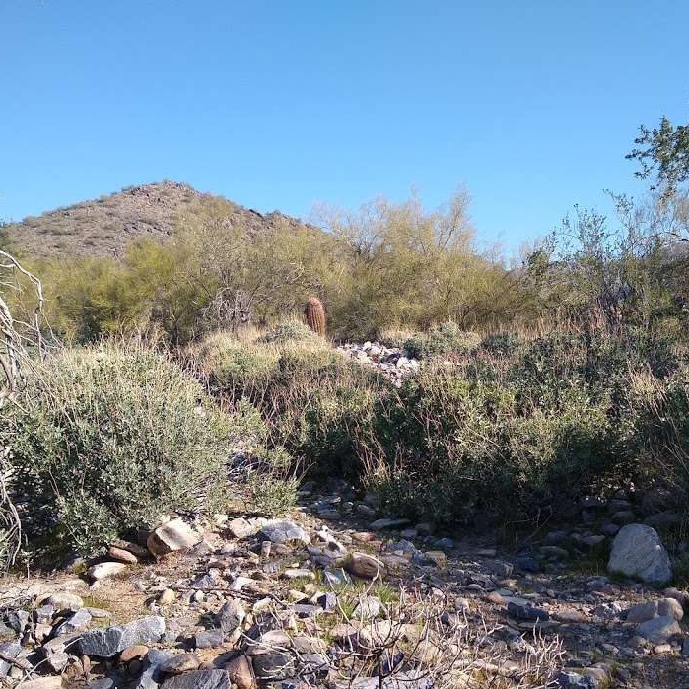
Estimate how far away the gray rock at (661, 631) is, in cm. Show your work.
Opposite edges: (640, 636), (678, 620)
Real size ≈ 23.9 cm
Apparent size = √((678 - 640)² + (636 - 620)²) = 41 px
Focal length ≈ 710 px
Distance from the camera = focal length · real size / apparent size = 710 · 23.9 / 41 = 413.9 cm
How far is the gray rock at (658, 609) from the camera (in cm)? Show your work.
Opposite edges: (625, 613), (683, 608)
Real size ≈ 35.5 cm
Apparent size = √((683 - 625)² + (613 - 608)²) = 58 px
Distance from the camera = focal length · real size / apparent size = 710 · 35.5 / 58 = 434.6 cm
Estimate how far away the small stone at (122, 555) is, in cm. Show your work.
Opposite edges: (107, 551), (137, 560)
Real size ≈ 23.2 cm
Apparent size = √((137 - 107)² + (560 - 551)²) = 31 px
Distance from the camera = focal length · real size / apparent size = 710 · 23.2 / 31 = 531.4 cm
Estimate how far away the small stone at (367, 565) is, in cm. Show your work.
Opposite edges: (347, 560), (382, 570)
Real size ≈ 25.9 cm
Apparent size = √((382 - 347)² + (570 - 560)²) = 36 px
Distance from the camera = focal length · real size / apparent size = 710 · 25.9 / 36 = 510.8 cm
